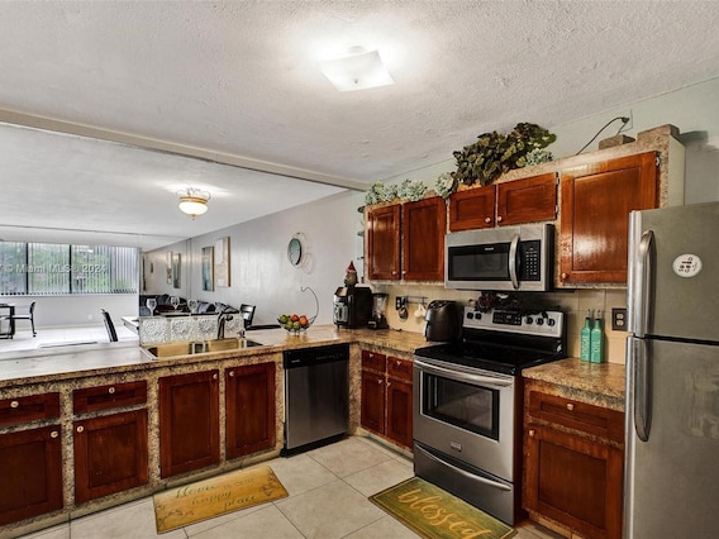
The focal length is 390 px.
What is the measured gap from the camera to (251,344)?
3.24m

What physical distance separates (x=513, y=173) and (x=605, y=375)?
4.42 feet

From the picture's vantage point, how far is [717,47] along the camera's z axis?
1800 mm

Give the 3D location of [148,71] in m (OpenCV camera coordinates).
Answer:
(-1.06, -1.00, 1.94)

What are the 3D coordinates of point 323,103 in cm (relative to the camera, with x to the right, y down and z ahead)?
(-22, -100, 234)

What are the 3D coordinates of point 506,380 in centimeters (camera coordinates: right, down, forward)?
(84, 63, 224)

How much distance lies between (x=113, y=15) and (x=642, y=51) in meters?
2.28

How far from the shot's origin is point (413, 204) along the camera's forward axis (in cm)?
333

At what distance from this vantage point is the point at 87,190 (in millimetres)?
4491

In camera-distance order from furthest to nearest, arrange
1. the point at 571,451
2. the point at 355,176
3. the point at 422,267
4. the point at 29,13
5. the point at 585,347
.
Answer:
the point at 355,176
the point at 422,267
the point at 585,347
the point at 571,451
the point at 29,13

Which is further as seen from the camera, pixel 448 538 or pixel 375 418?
pixel 375 418

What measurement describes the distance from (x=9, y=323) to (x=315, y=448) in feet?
14.2

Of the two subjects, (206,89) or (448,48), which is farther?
(206,89)

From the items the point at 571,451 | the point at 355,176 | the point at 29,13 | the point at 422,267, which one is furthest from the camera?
the point at 355,176

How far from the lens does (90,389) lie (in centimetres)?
228

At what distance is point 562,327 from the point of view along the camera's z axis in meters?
2.55

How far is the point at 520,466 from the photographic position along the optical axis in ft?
7.45

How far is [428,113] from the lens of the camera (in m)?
2.50

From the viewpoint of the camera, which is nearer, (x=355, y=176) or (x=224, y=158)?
(x=224, y=158)

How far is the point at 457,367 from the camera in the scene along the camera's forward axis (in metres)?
2.48

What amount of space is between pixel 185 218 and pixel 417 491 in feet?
18.5

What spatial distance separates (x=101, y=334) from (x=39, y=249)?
2.78m

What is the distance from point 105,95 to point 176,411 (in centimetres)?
200
